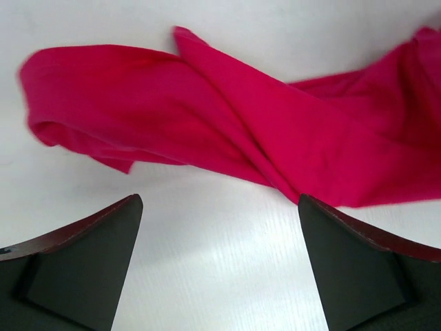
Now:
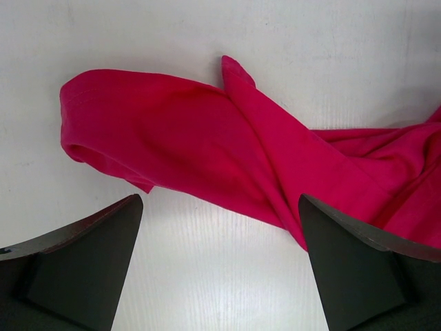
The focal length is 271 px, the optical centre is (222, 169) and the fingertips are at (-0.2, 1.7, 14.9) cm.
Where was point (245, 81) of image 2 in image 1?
[198, 42]
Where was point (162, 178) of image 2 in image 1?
[131, 142]
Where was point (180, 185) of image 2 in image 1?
[151, 147]
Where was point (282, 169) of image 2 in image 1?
[253, 120]
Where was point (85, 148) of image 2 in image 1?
[51, 123]
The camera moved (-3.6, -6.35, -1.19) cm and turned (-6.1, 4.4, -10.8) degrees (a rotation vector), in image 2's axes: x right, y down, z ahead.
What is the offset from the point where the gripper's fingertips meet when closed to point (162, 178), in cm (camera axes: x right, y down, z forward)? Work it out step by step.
Same point in image 1: (131, 142)
Lens distortion: small
Without the rotation = (131, 142) rotated by (6.1, -4.4, 10.8) degrees = (115, 92)
Shift in y = 92 - 178 = -86 px
Pixels from centre = 92 - 169 = -77 px
Depth = (focal length × move down - pixels from centre × move ahead) / shift = (271 × (-6.35) - (-77) × (-1.19)) / (-86) = (-1720.85 - 91.63) / (-86) = -1812.48 / (-86) = 21.1 cm
Right of the camera = (x - centre x) × depth / focal length = (162 - 222) × 21.1 / 271 = -4.7 cm
Down from the camera = (y - centre y) × depth / focal length = (178 - 169) × 21.1 / 271 = 0.7 cm
From the fingertips = (right, down, depth) - fingertips = (-4.7, 0.7, 21.1) - (-0.2, 1.7, 14.9) = (-4.5, -1.0, 6.2) cm
If I closed now, would that point be between the fingertips? no
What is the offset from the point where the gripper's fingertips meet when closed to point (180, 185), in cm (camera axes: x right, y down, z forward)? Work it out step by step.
Same point in image 1: (151, 147)
Lens distortion: small
Without the rotation = (151, 147) rotated by (6.1, -4.4, 10.8) degrees = (135, 101)
Shift in y = 101 - 185 = -84 px
Pixels from centre = 101 - 169 = -68 px
Depth = (focal length × move down - pixels from centre × move ahead) / shift = (271 × (-6.35) - (-68) × (-1.19)) / (-84) = (-1720.85 - 80.92) / (-84) = -1801.77 / (-84) = 21.4 cm
Right of the camera = (x - centre x) × depth / focal length = (180 - 222) × 21.4 / 271 = -3.3 cm
Down from the camera = (y - centre y) × depth / focal length = (185 - 169) × 21.4 / 271 = 1.3 cm
From the fingertips = (right, down, depth) - fingertips = (-3.3, 1.3, 21.4) - (-0.2, 1.7, 14.9) = (-3.1, -0.4, 6.5) cm
If I closed now, would that point be between the fingertips? no
